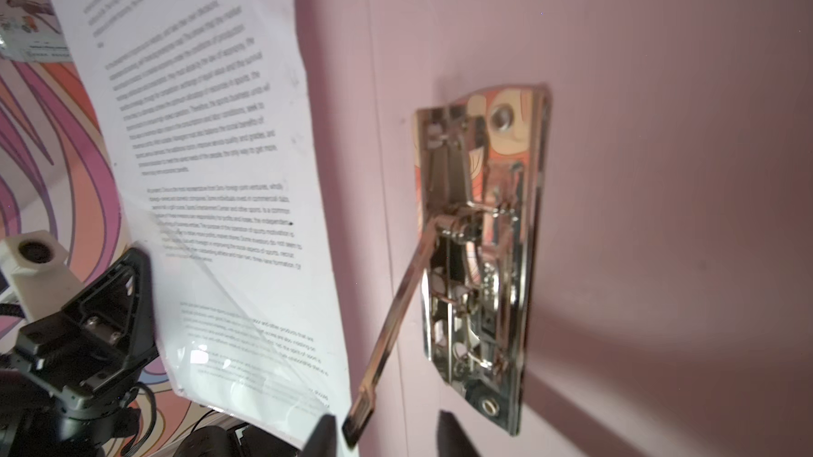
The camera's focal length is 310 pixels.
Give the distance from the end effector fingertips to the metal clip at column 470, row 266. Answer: 2.2 inches
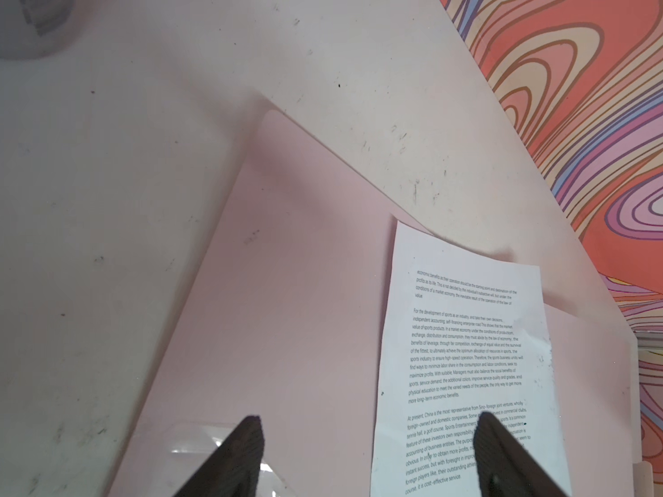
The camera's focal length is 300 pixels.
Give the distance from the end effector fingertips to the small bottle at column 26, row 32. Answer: 6.7 inches
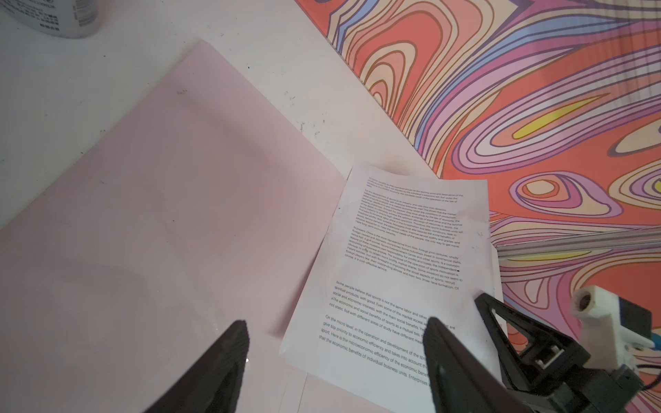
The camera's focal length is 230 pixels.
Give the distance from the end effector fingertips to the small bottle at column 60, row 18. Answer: 10.9 inches
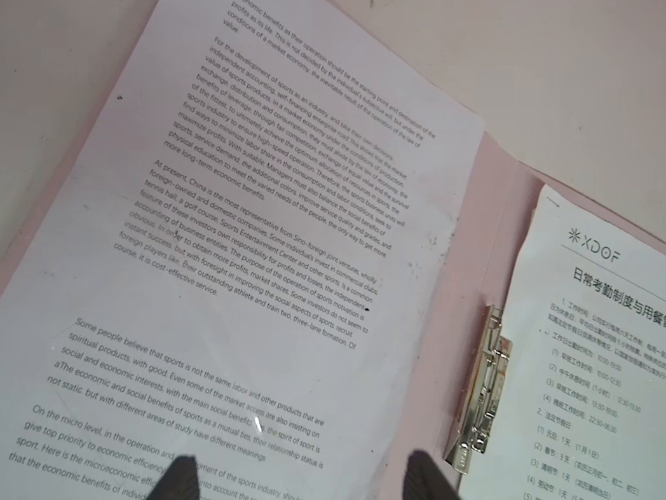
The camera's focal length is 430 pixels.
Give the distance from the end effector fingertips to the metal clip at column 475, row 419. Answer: 8.6 inches
